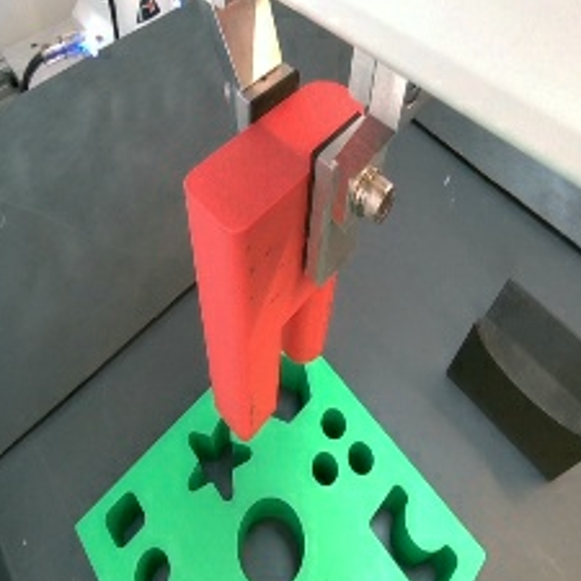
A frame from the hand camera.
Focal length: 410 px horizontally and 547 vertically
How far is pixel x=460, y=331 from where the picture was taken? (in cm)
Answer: Roughly 46.5 cm from the viewpoint.
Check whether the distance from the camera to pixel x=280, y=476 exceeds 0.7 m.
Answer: No
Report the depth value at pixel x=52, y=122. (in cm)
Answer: Roughly 37.1 cm from the viewpoint.
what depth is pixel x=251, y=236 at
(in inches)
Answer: Its depth is about 4.5 in.
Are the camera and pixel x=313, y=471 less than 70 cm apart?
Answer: Yes
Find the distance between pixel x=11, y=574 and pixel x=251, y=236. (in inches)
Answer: My estimate is 14.6 in.
